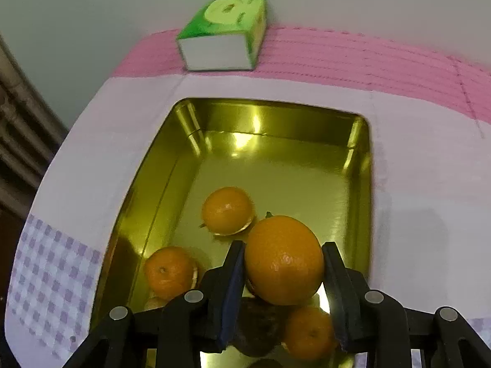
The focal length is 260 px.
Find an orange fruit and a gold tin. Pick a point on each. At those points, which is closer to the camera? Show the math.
Orange fruit: pixel (284, 266), depth ≈ 9.2 cm
Gold tin: pixel (301, 162), depth ≈ 23.2 cm
Compare the depths: 9.2 < 23.2
Closer to the camera: orange fruit
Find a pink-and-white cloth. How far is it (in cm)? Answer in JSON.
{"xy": [485, 175], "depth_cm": 22.0}
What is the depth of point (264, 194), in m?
0.218
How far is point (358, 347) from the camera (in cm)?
6.2
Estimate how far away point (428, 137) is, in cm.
24.5
